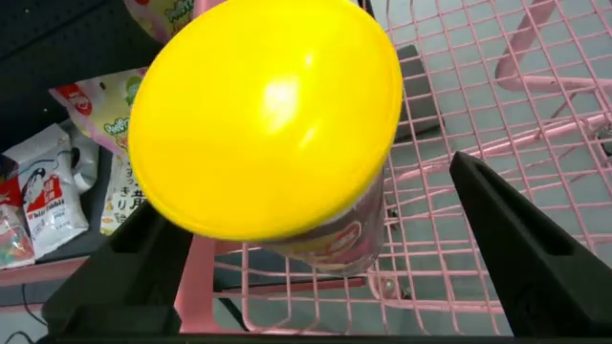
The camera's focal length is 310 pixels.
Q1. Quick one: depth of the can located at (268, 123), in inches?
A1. 2.7

